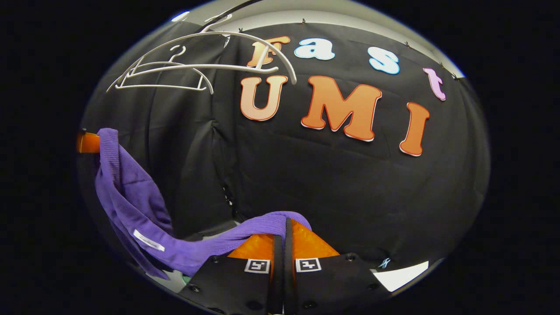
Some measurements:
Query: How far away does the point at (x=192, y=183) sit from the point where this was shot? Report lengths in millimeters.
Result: 979 millimeters.
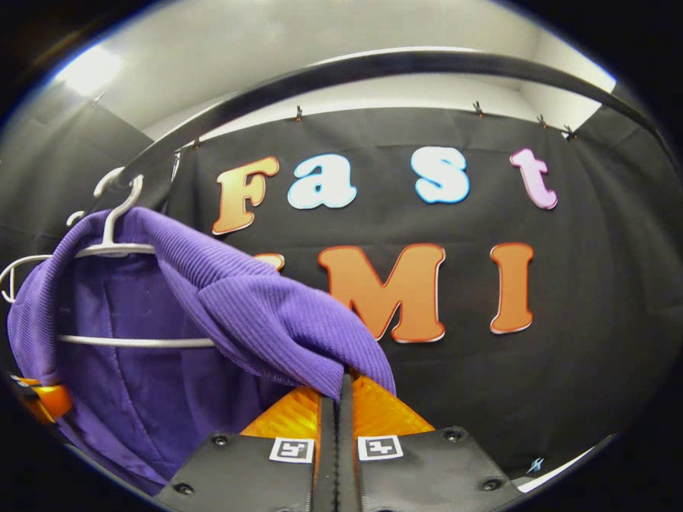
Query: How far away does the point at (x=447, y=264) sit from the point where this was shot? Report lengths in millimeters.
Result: 671 millimeters.
